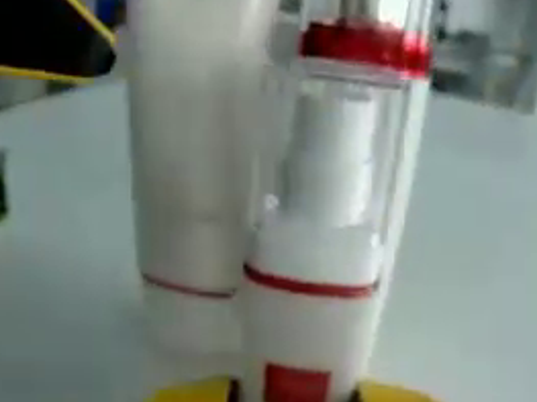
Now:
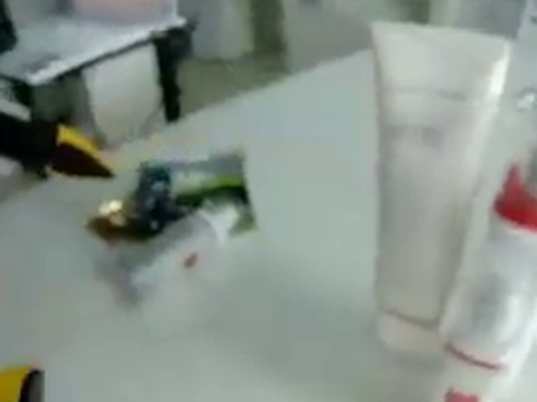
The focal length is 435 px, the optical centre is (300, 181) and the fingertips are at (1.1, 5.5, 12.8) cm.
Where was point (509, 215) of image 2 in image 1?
[318, 52]
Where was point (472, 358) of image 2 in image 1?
[293, 282]
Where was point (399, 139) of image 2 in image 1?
out of view
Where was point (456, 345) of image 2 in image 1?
[261, 264]
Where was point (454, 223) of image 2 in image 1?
[234, 96]
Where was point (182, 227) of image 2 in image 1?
out of view
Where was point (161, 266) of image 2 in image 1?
out of view
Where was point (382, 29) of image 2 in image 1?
out of view
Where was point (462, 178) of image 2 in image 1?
[244, 32]
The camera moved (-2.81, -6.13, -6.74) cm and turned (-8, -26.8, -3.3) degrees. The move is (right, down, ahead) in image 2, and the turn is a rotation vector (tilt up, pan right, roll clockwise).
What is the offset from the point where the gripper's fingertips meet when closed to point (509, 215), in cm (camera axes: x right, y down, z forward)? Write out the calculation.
Same point in image 1: (318, 52)
Lens distortion: noticeable, but triangulation still works here
Corrected for the turn = (318, 52) rotated by (8, 26.8, 3.3) degrees = (563, -36)
Parallax in y = -36 - 215 = -251 px
Pixels from centre = -36 - 181 = -217 px
Depth = (focal length * move down - pixels from centre * move ahead) / parallax = (435 * (-6.13) - (-217) * (-6.74)) / (-251) = (-2666.55 - 1462.58) / (-251) = -4129.13 / (-251) = 16.5 cm
Right of the camera ≈ 8.7 cm
Down from the camera ≈ 1.4 cm
Offset = (right, down, depth) - fingertips = (8.7, 1.4, 16.5) - (1.1, 5.5, 12.8) = (7.6, -4.1, 3.7) cm
Between the fingers? no
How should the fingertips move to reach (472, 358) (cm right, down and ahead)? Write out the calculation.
Same point in image 1: (293, 282)
Lens distortion: too large to triangulate
Estimated depth ≈ 14.6 cm
Right of the camera ≈ 6.5 cm
Down from the camera ≈ 6.7 cm
Offset = (right, down, depth) - fingertips = (6.5, 6.7, 14.6) - (1.1, 5.5, 12.8) = (5.4, 1.2, 1.8) cm
Between the fingers? no
